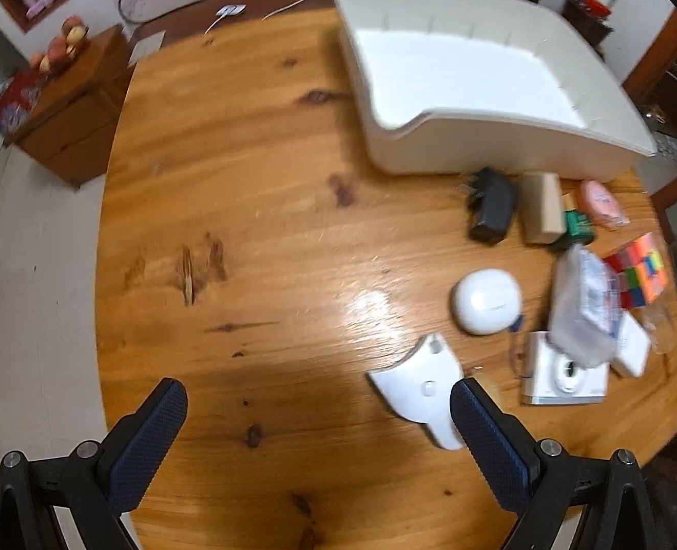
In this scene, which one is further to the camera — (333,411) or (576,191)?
(576,191)

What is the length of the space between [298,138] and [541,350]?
0.842ft

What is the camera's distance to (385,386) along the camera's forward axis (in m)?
0.187

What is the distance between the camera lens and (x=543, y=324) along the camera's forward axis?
21.5cm

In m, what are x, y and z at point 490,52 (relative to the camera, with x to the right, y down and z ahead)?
(0.201, -0.288, 0.297)

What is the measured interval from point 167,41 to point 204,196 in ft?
3.222

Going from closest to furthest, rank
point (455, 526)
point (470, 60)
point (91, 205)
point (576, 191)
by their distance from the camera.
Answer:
point (455, 526), point (576, 191), point (470, 60), point (91, 205)

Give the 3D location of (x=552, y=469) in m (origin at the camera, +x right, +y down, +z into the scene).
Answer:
(0.057, 0.048, 0.056)

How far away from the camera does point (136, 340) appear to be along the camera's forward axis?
8.25 inches

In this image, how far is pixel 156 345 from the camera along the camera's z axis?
8.23 inches

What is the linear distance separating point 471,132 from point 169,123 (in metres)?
0.278

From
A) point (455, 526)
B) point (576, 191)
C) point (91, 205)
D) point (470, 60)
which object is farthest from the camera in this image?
point (91, 205)

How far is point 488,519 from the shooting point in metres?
0.175

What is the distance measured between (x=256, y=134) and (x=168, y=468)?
29.1 cm

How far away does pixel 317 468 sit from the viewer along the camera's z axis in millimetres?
190

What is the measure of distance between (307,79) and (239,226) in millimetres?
172

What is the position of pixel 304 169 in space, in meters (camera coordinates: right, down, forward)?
(-0.027, -0.086, 0.246)

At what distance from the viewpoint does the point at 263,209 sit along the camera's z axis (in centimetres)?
23.7

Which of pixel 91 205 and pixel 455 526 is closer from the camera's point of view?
pixel 455 526

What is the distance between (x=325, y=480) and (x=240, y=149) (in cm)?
27.4

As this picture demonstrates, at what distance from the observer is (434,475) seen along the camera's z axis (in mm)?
188

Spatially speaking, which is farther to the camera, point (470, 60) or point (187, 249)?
point (470, 60)

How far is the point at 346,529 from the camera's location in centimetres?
17.7
